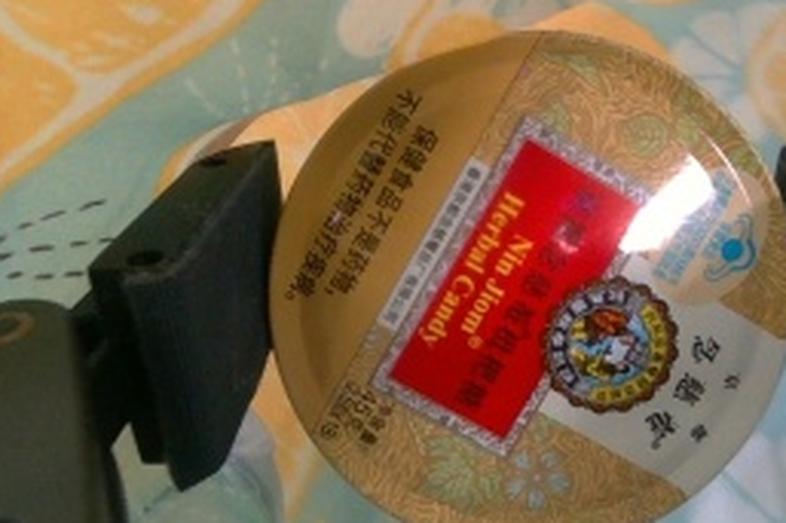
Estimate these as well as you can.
the red label at x=539, y=249 major axis length = 4 cm
camera range to the round candy tin at x=533, y=289 = 9 cm
the red label at x=539, y=249 camera distance = 9 cm
